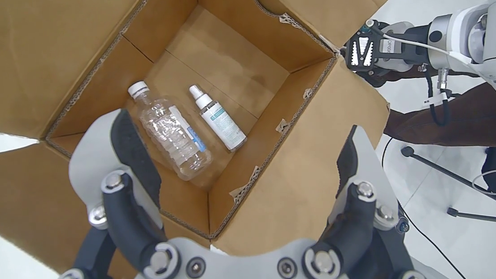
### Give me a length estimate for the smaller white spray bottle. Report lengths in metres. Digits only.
0.139

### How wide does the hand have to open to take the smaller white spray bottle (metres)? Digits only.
0.040

